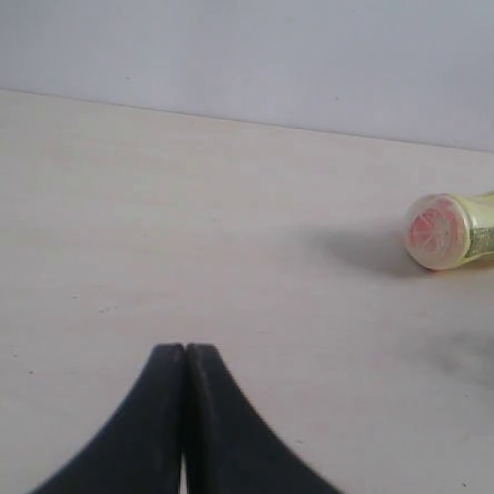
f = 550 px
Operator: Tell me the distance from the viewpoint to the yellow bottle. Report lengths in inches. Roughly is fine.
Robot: 17 inches
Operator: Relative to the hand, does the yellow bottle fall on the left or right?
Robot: right
